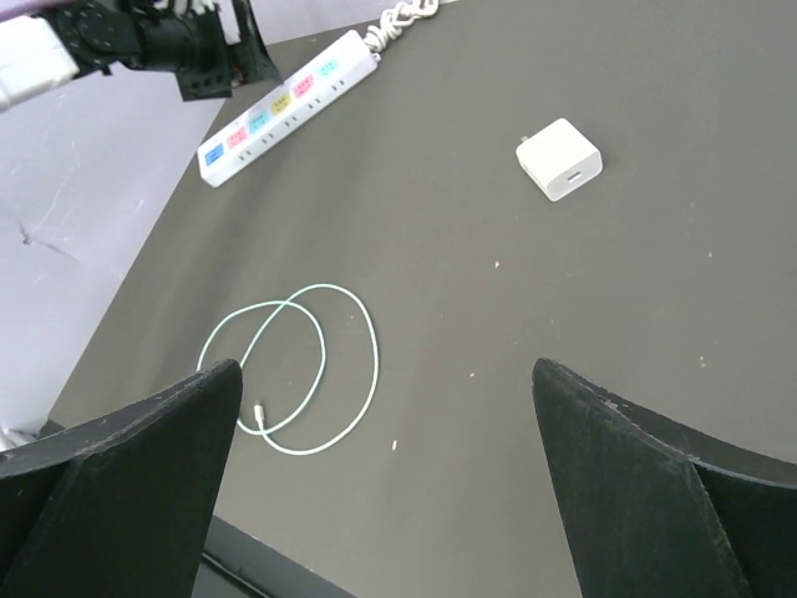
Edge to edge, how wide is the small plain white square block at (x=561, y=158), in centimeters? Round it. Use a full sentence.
The width across the small plain white square block at (x=561, y=158) works out to 6 centimeters.

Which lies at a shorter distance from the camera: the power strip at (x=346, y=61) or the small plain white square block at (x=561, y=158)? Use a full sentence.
Between the small plain white square block at (x=561, y=158) and the power strip at (x=346, y=61), the nearer to the camera turns out to be the small plain white square block.

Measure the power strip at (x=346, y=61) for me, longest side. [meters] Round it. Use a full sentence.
The maximum extent of the power strip at (x=346, y=61) is roughly 0.30 meters.

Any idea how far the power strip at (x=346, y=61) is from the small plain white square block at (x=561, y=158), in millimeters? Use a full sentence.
Measured point to point, the power strip at (x=346, y=61) and the small plain white square block at (x=561, y=158) are 381 millimeters apart.

